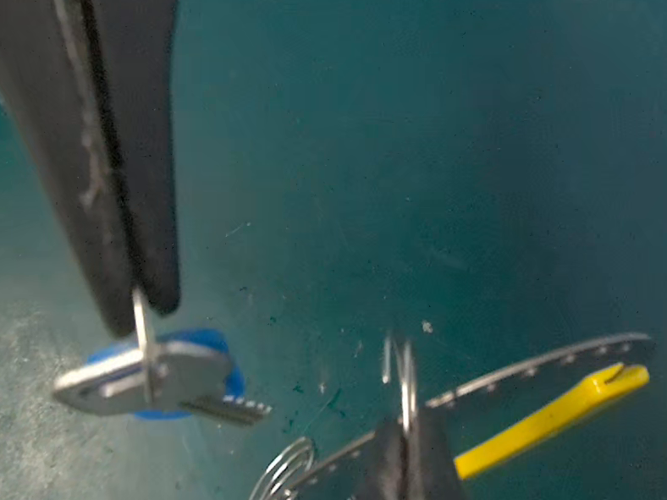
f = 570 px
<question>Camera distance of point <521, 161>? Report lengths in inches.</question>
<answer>14.6 in</answer>
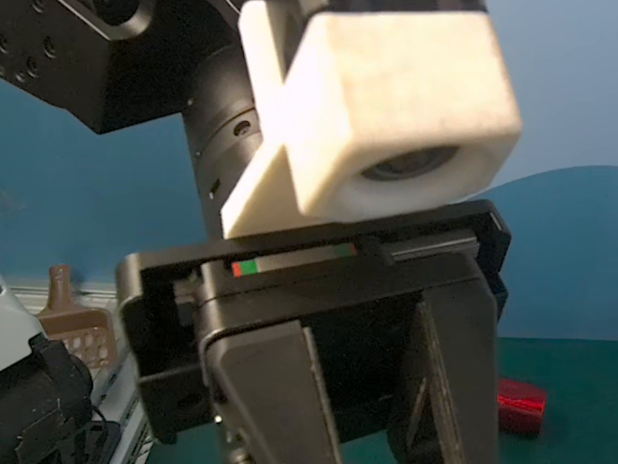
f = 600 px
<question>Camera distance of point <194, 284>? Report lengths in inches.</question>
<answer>6.5 in</answer>
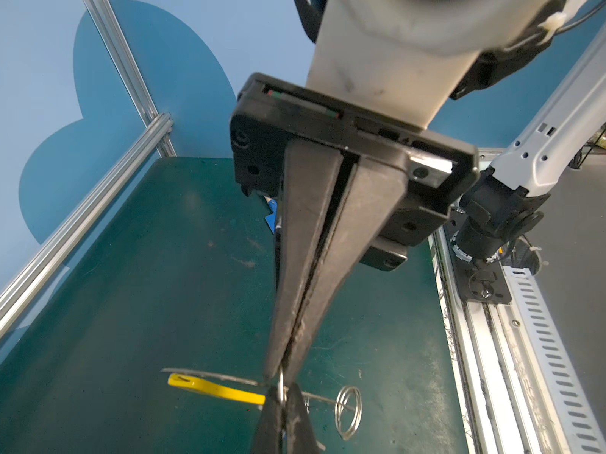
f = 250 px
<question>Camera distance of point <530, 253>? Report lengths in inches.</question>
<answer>18.3 in</answer>
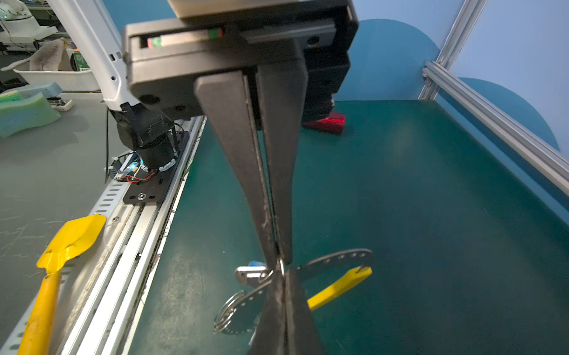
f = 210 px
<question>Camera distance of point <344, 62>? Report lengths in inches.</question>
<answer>3.8 in</answer>
